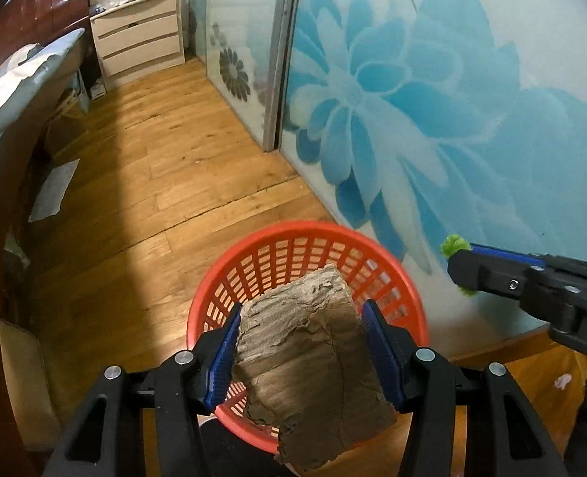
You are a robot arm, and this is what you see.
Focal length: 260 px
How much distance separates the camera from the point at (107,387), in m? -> It's roughly 0.049m from the lens.
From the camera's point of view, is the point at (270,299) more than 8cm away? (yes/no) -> Yes.
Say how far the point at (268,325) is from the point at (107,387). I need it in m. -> Somewhere around 0.068m.
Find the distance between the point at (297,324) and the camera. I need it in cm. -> Roughly 10.1cm.
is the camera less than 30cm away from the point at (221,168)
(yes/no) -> No.
